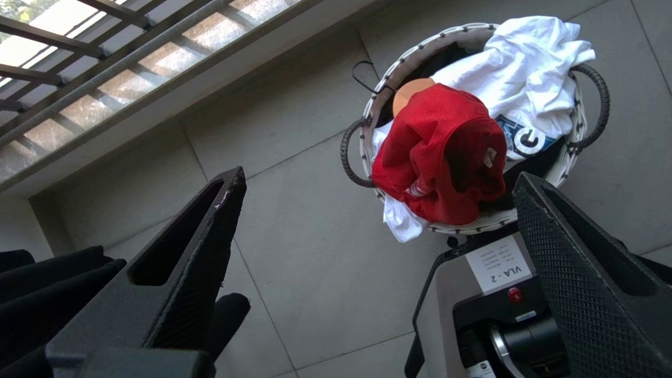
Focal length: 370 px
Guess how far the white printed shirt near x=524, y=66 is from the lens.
The white printed shirt near x=524, y=66 sits about 62.9 centimetres away.
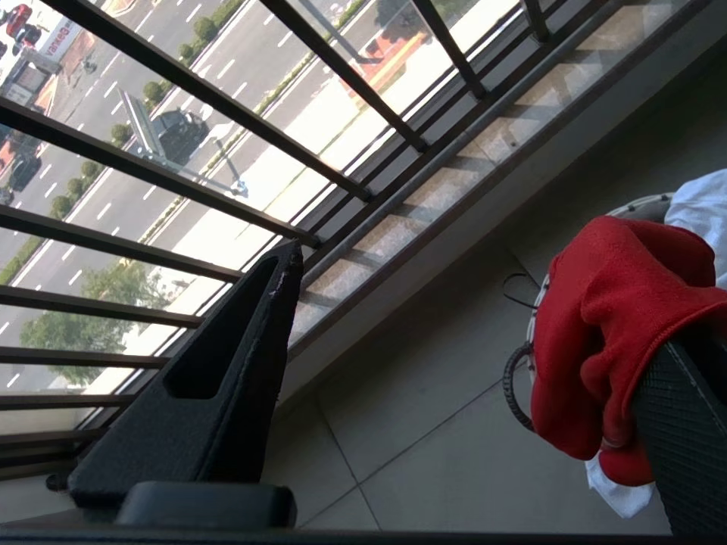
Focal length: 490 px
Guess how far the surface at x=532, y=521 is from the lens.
The surface at x=532, y=521 sits about 95.6 centimetres away.
